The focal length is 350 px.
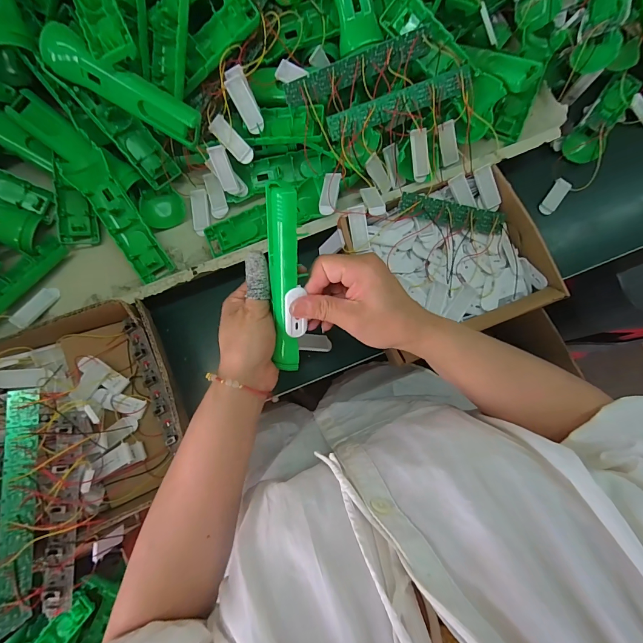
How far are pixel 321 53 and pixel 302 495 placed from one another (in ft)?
1.441

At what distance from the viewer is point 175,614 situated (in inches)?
9.35

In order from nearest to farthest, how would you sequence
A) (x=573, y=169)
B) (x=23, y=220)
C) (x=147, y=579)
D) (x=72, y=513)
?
(x=147, y=579), (x=72, y=513), (x=23, y=220), (x=573, y=169)

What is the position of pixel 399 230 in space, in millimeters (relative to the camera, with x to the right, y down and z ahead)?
(92, -108, 408)

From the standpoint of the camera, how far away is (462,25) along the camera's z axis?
410 mm

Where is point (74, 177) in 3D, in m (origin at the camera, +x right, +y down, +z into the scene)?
(-0.271, -0.158, 0.369)

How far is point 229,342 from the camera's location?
0.953 ft

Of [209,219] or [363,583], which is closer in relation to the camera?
[363,583]

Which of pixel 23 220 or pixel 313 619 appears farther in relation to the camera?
pixel 23 220

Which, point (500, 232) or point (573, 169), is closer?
point (500, 232)

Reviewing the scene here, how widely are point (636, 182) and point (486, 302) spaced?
301 millimetres

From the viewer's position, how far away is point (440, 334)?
284 millimetres

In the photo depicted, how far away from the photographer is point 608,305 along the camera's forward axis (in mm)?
806

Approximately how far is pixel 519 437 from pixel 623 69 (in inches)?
19.49

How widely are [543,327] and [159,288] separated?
69.9 cm

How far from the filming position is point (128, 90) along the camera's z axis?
1.102ft

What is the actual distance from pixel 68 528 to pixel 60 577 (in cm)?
3.9

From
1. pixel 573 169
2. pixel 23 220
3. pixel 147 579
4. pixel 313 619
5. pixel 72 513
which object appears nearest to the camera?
pixel 313 619

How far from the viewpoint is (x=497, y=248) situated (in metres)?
0.420

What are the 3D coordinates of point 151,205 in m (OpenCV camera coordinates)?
(-0.209, -0.143, 0.416)

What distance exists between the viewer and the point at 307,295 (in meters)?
0.282

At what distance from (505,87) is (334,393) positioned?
0.424 meters

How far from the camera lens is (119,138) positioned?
377 mm
